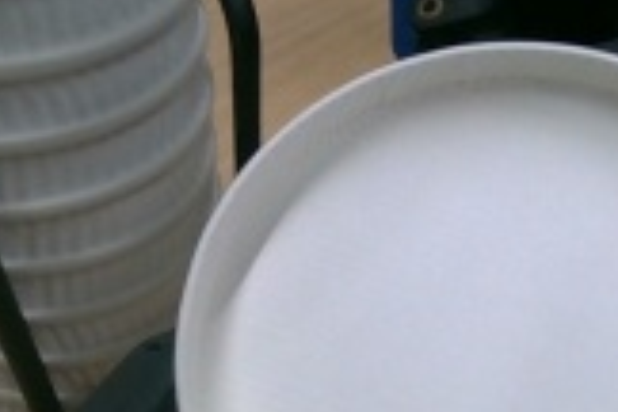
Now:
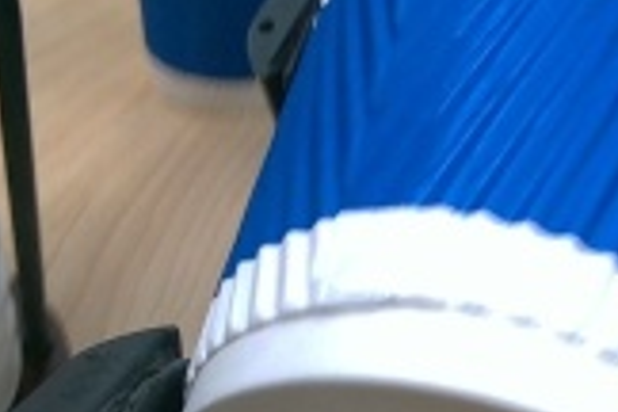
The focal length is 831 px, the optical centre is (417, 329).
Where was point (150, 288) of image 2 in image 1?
hidden
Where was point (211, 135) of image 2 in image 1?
hidden
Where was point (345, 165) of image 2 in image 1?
moved
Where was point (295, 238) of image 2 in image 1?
moved
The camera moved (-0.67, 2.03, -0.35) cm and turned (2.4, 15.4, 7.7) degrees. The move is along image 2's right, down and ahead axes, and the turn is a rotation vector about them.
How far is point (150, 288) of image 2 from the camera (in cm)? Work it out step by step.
Match in image 1: hidden, so can't triangulate
Estimated depth ≈ 27.9 cm
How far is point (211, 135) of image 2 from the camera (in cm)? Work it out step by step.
Match in image 1: hidden, so can't triangulate
Estimated depth ≈ 35.0 cm
